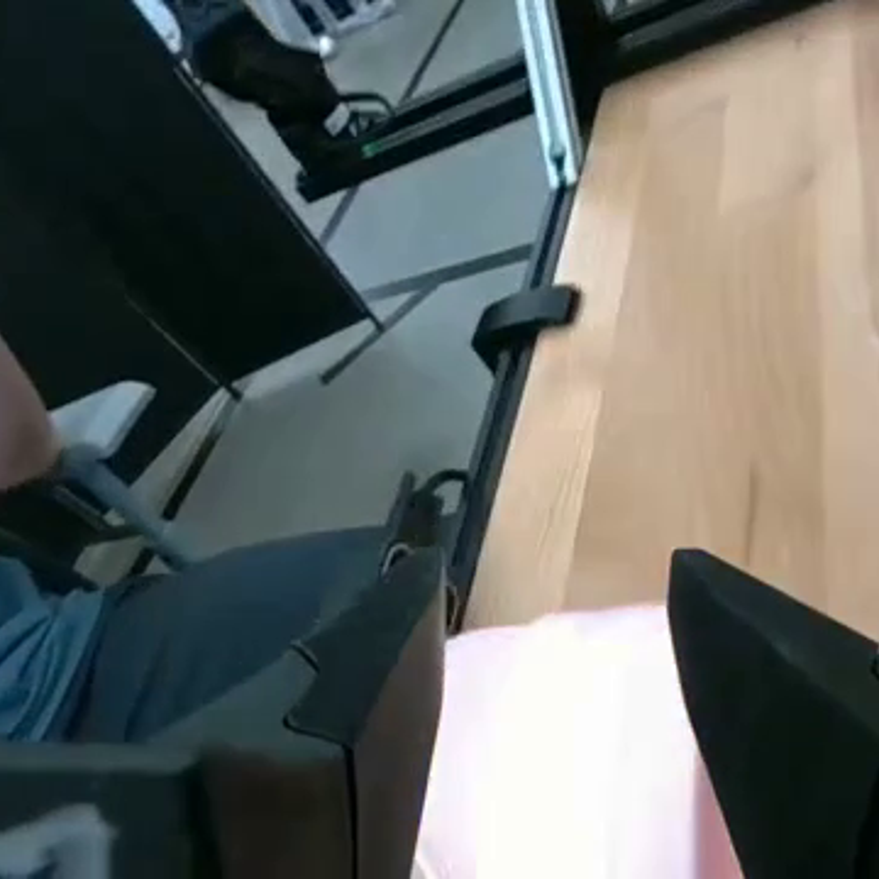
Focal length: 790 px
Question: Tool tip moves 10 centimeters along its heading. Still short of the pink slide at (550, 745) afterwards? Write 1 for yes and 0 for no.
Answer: 0

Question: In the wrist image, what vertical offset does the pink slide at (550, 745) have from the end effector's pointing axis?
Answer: 9.5 centimeters down

